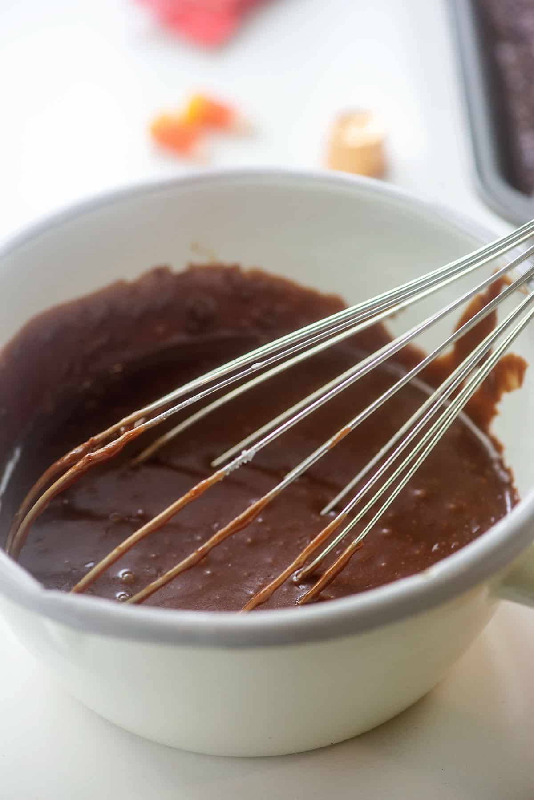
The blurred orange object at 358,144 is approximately 1 inch in width.
